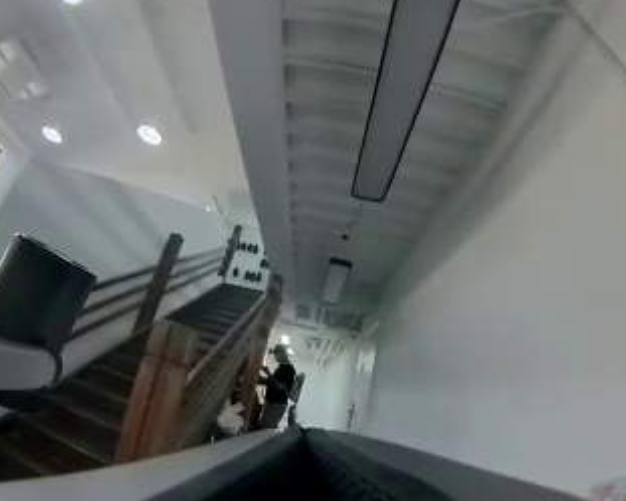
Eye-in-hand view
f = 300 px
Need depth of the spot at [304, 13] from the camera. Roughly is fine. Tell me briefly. It's roughly 1216 millimetres from the lens.
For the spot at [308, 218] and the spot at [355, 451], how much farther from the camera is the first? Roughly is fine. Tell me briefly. Around 2671 millimetres, I think.
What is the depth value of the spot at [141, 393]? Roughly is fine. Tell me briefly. It's 983 millimetres away.
